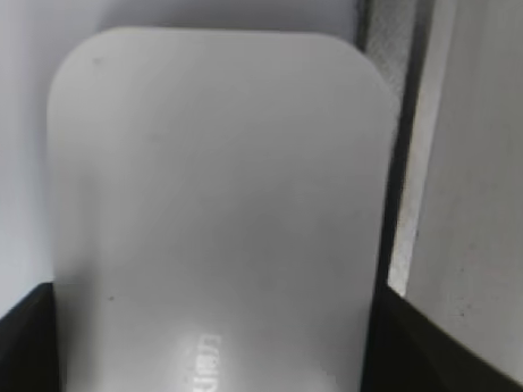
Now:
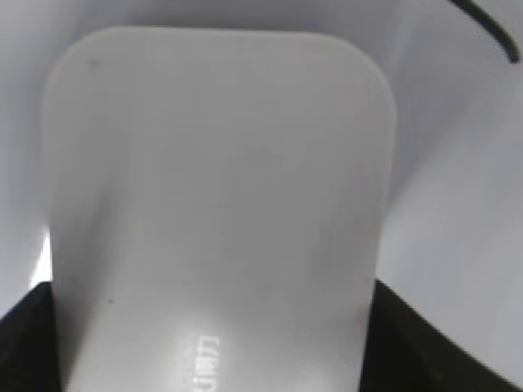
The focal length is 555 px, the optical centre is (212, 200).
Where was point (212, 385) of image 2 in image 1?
moved
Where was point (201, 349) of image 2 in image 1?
moved
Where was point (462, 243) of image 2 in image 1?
out of view
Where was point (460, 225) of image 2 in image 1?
out of view
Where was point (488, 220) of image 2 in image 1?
out of view
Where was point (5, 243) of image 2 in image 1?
out of view
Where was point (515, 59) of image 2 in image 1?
out of view
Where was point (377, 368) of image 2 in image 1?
on the gripper
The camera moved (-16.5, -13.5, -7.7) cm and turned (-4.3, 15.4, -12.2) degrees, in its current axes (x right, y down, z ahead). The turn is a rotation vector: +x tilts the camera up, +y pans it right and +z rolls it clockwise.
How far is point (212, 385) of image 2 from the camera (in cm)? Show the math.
In image 1: it moved, so can't triangulate
Depth ≈ 10.6 cm
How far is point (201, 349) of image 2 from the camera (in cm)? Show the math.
In image 1: it moved, so can't triangulate
Depth ≈ 10.4 cm
